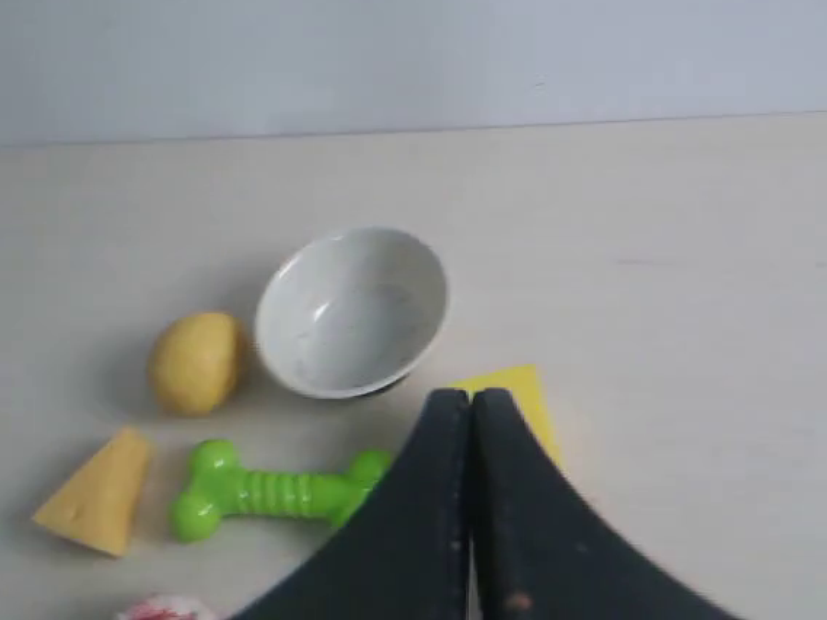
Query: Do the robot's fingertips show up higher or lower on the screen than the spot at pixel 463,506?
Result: higher
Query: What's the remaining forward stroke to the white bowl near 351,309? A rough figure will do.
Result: ~366 millimeters
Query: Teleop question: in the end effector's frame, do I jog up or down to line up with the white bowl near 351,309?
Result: down
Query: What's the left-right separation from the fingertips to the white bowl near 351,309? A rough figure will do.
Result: 78 millimeters left
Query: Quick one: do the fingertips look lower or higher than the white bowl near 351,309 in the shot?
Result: lower
